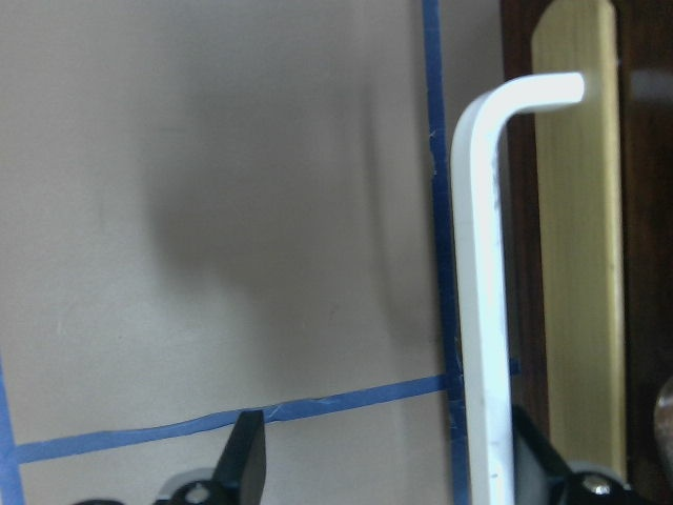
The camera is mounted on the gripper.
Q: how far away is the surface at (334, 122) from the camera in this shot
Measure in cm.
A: 27 cm or so.
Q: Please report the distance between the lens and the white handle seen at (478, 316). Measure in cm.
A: The white handle seen at (478, 316) sits about 14 cm away.
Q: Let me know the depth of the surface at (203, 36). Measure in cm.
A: Somewhere near 25 cm.
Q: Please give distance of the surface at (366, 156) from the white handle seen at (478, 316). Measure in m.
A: Estimated: 0.16 m.
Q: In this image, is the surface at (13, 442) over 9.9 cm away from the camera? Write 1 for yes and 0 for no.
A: 1
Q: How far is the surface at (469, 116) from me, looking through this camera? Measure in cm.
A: 14 cm or so.
